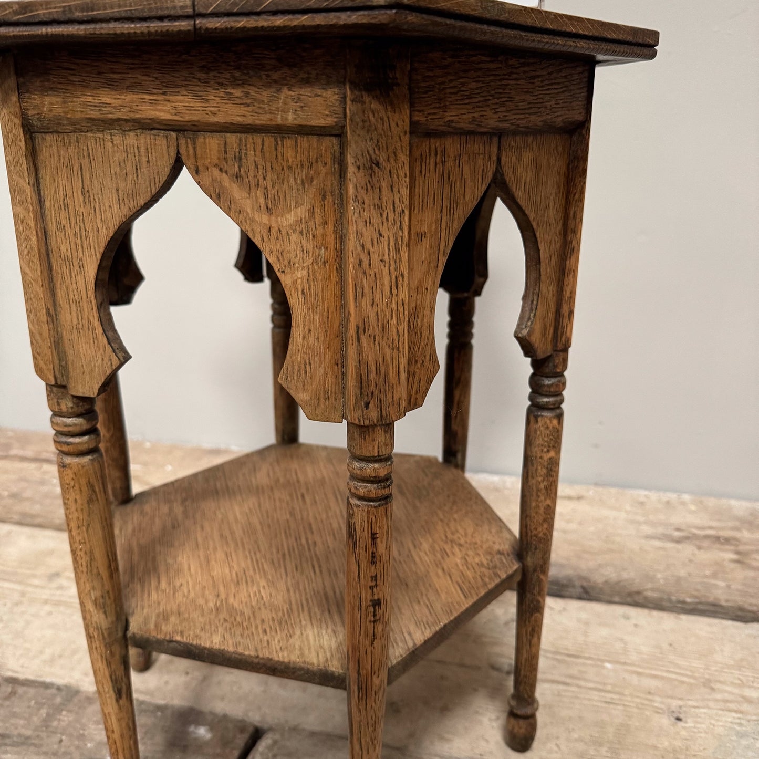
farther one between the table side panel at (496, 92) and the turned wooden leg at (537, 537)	the turned wooden leg
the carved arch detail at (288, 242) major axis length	179 millimeters
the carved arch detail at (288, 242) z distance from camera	651 millimeters
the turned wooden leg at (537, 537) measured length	302 millimeters
